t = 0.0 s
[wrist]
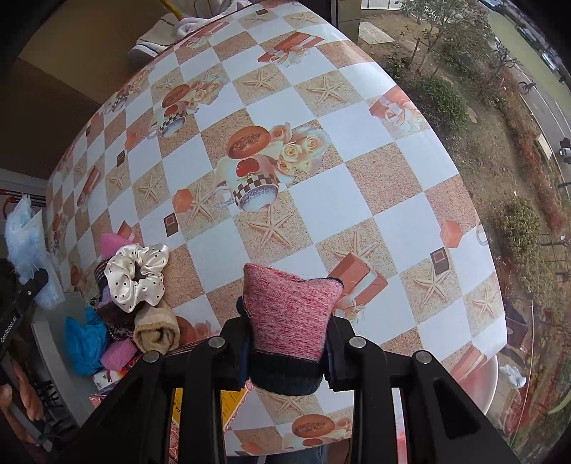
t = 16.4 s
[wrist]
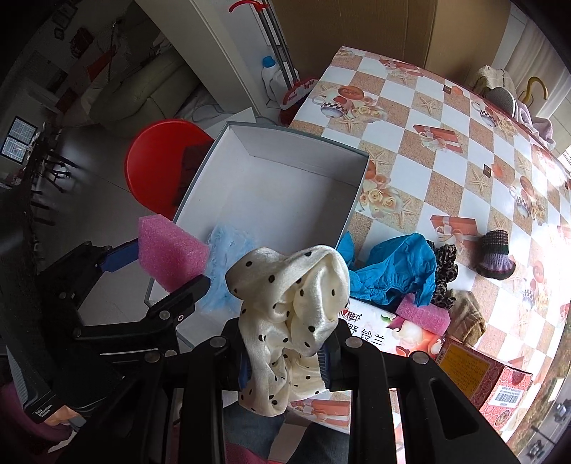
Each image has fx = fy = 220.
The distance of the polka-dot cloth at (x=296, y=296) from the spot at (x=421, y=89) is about 49.4 cm.
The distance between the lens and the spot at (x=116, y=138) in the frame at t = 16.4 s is 141.3 cm.
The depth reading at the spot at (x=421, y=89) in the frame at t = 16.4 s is 31.1 cm.
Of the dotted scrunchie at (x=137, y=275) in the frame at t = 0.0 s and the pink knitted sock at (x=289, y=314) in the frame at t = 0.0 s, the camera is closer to the pink knitted sock.
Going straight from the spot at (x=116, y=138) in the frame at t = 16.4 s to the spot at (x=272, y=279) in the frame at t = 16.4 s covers 230.1 cm.
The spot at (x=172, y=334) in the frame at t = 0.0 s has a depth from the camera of 19.9 cm.
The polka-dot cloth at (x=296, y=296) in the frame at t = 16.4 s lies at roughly 9.1 cm from the camera.
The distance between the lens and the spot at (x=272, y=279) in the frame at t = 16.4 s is 9.0 cm.
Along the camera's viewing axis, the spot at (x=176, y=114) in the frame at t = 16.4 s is 119.6 cm out.
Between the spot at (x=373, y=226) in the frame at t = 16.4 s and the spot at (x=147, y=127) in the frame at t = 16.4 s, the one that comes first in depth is the spot at (x=373, y=226) in the frame at t = 16.4 s.
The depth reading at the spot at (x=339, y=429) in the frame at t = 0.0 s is 19.3 cm.
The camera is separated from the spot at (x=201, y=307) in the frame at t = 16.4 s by 29.1 cm.
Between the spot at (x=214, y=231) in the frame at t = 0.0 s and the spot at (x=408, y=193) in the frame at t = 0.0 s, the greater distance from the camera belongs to the spot at (x=214, y=231) in the frame at t = 0.0 s.
